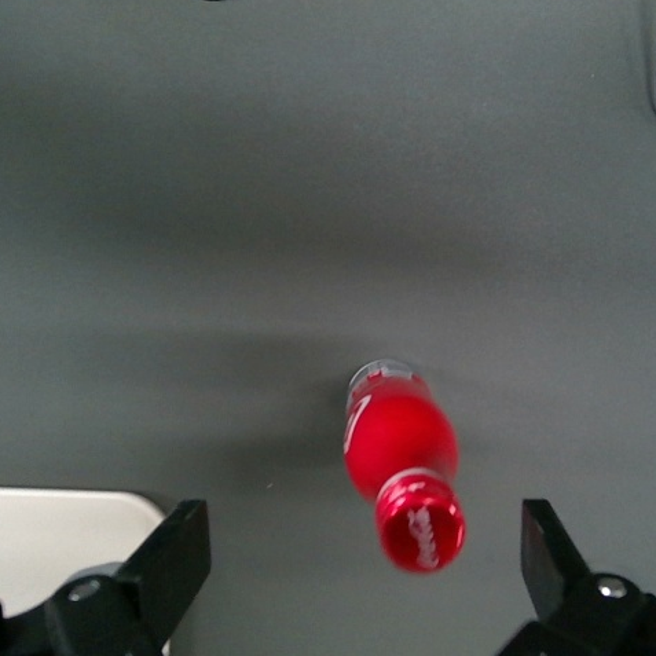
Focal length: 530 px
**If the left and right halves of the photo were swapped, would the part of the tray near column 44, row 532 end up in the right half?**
yes

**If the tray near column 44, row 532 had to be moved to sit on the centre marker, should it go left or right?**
right

